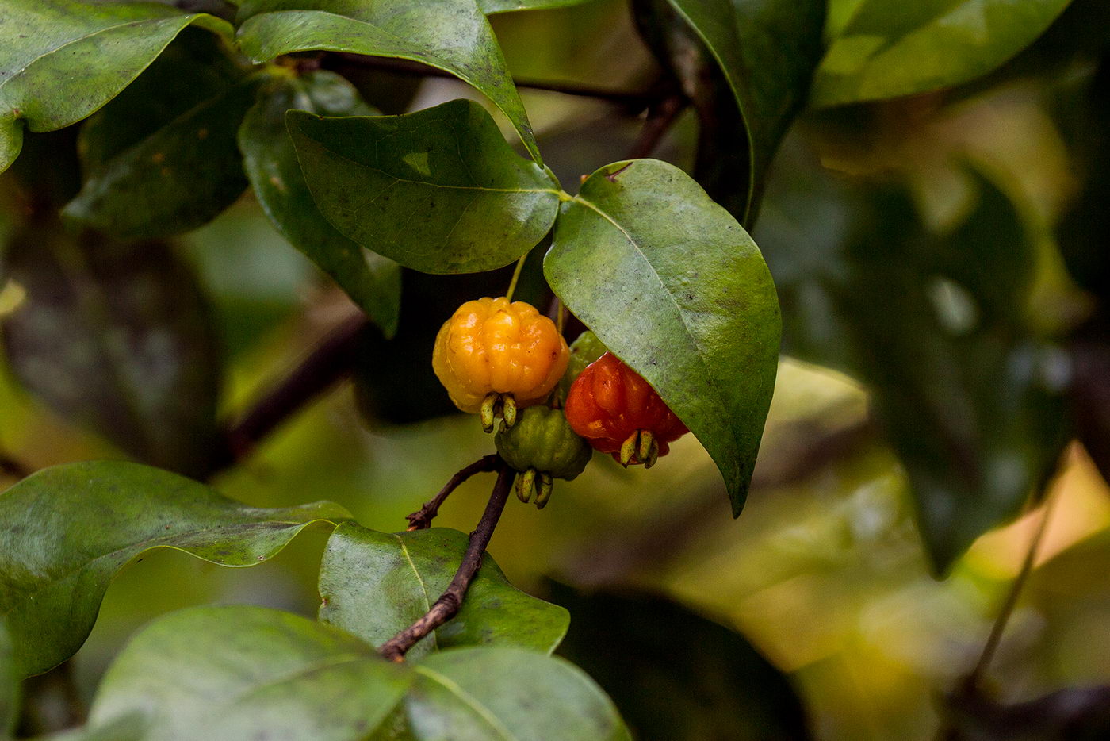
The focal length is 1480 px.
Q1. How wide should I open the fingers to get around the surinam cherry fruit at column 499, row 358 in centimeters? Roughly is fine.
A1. It's about 2 cm across.

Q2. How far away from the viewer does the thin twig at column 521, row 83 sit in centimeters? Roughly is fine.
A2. I'd estimate 28 cm.

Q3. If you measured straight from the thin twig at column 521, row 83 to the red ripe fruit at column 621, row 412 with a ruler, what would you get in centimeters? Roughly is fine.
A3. roughly 8 cm

